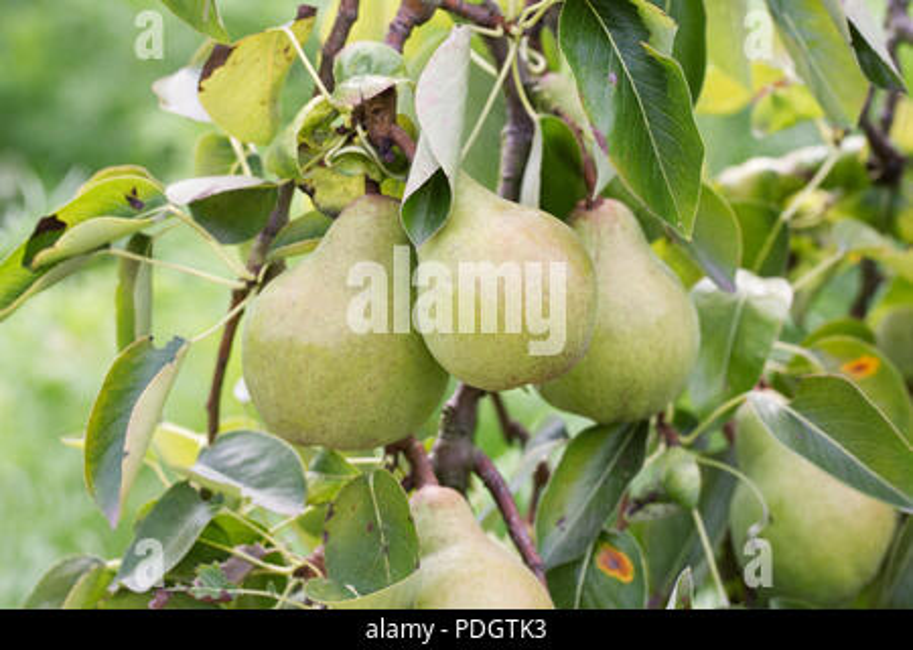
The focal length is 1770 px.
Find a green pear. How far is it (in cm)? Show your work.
Location: (335, 354)
Edges: (335, 447), (352, 204)
Apparent size = sqrt((352 - 335)**2 + (447 - 204)**2) = 244 px
Physical size ~ 9.2 cm
Distance = focal length * physical size / apparent size = 1770 * 9.2 / 244 = 66.7 cm
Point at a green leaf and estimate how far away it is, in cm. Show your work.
Location: (437, 137)
Edges: (418, 244), (457, 27)
Apparent size = sqrt((457 - 418)**2 + (244 - 27)**2) = 220 px
Physical size ~ 8.1 cm
Distance = focal length * physical size / apparent size = 1770 * 8.1 / 220 = 65.2 cm
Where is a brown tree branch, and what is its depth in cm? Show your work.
Location: (240, 299)
Edges: (209, 441), (287, 183)
Apparent size = sqrt((287 - 209)**2 + (441 - 183)**2) = 270 px
Physical size ~ 11.6 cm
Distance = focal length * physical size / apparent size = 1770 * 11.6 / 270 = 76.0 cm
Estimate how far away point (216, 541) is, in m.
0.79
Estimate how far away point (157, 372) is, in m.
0.73
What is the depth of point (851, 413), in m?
0.79
